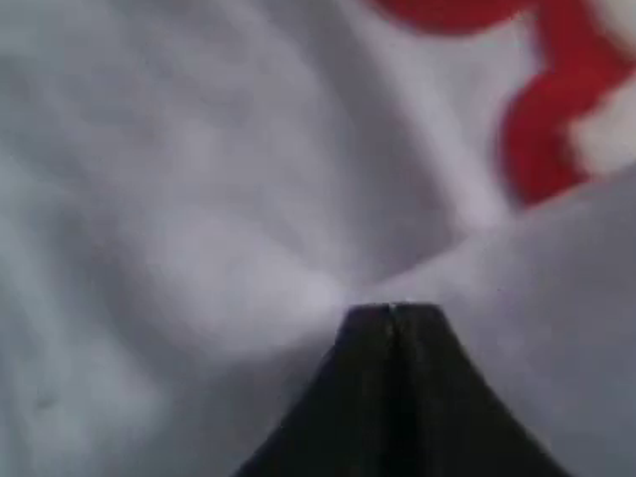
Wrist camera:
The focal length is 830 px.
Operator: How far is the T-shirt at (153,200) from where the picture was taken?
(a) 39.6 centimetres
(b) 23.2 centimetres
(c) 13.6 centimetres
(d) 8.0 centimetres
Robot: c
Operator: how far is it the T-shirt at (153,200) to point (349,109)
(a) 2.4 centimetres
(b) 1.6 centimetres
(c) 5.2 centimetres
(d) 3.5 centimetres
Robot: d
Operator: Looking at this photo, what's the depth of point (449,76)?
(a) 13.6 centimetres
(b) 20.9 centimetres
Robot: a
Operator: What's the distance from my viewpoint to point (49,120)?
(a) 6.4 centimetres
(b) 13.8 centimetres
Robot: b
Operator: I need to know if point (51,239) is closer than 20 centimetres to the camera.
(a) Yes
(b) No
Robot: a
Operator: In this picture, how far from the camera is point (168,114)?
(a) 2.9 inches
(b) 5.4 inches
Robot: b
